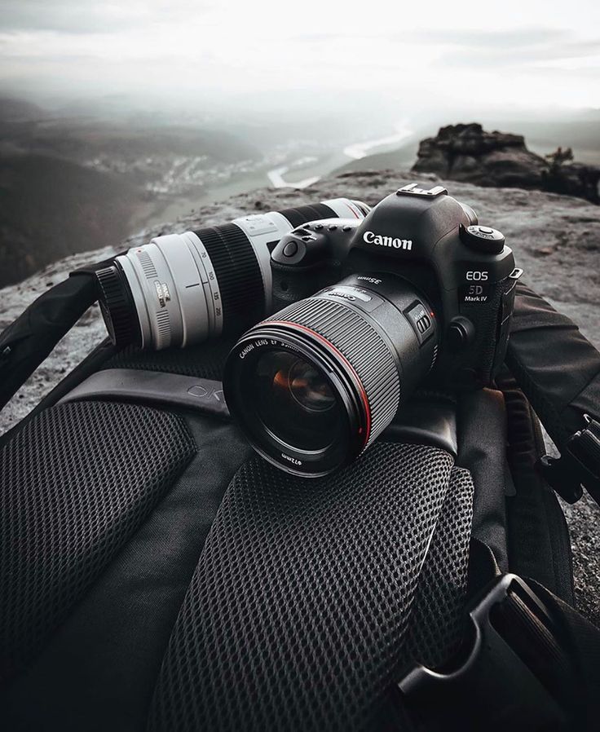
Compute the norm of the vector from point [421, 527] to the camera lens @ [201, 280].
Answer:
That's roughly 211 millimeters.
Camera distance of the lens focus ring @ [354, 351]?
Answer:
Estimated at 333 millimeters.
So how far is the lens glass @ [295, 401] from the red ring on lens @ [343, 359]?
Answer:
Close to 60 millimeters.
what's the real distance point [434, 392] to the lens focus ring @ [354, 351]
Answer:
That's roughly 100 millimeters.
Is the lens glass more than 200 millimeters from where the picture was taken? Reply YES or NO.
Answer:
YES.
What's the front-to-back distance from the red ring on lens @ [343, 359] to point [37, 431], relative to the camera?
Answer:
Around 67 millimeters deeper.
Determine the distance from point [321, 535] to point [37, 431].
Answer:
Looks like 172 millimeters.
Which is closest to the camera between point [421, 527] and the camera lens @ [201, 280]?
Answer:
Point [421, 527].
